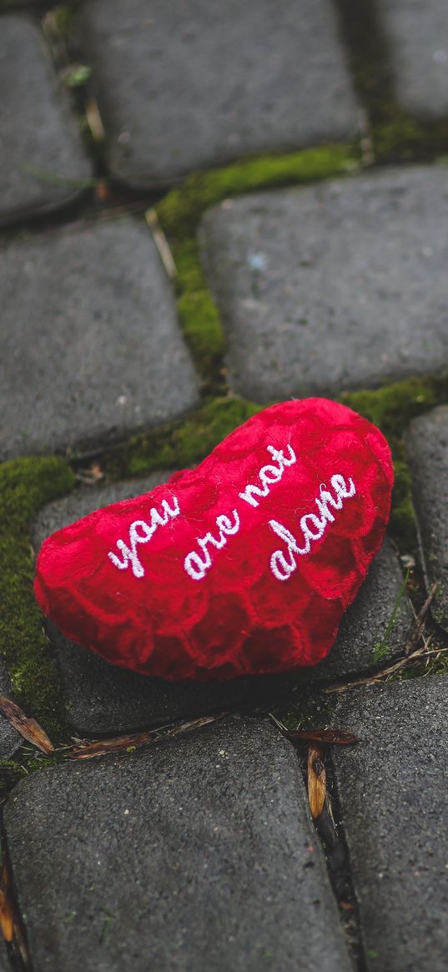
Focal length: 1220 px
what depth is the plush heart at
(in centimetres) Roughly is fine. Spell it out.
thirty-one centimetres
From the camera's point of view, which is nearer: the point at (306, 52) or the point at (439, 809)?
the point at (439, 809)
Distance of the point at (69, 69) from the lens, in centimetres? Roughly is fine. Spell it out.
forty-six centimetres
Under 50 centimetres from the camera, the point at (11, 213)?
yes
Please estimate how far the point at (69, 69) lies from the plush heart located at (230, 550). (in centimetres) Roughly is fine. Spell it out.
twenty-three centimetres
Kindly provide the distance between the point at (439, 809) and the point at (11, 213). (in centimetres) Roughly is fine. Spell it out.
twenty-five centimetres
